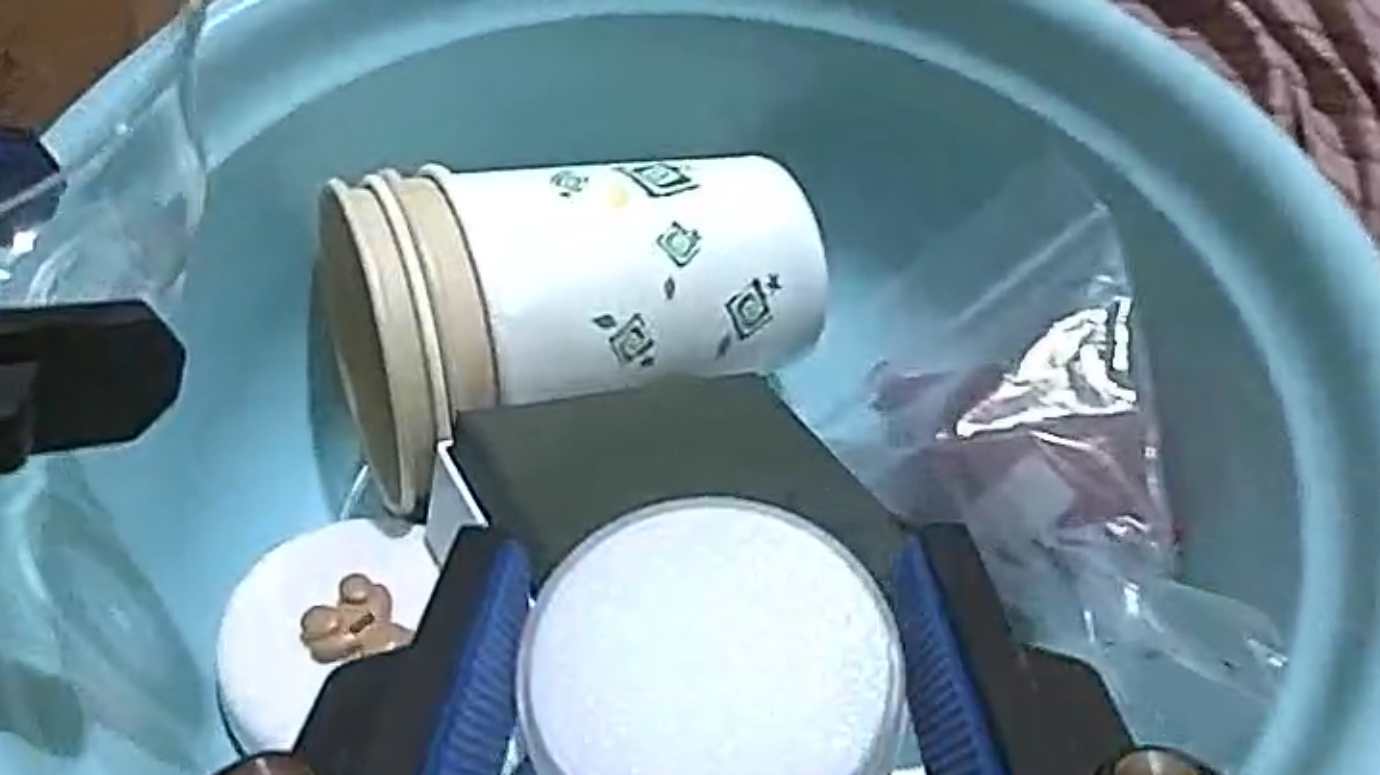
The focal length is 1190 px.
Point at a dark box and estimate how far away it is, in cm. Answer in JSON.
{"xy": [681, 450], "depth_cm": 22.0}
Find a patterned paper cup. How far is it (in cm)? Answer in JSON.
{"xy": [623, 277], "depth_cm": 23.8}
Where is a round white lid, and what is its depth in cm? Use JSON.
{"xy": [714, 691], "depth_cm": 10.5}
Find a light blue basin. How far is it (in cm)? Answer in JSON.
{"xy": [1354, 306], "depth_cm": 19.3}
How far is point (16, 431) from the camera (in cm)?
11.0
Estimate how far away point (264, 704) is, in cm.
19.5
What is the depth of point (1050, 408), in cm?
20.6
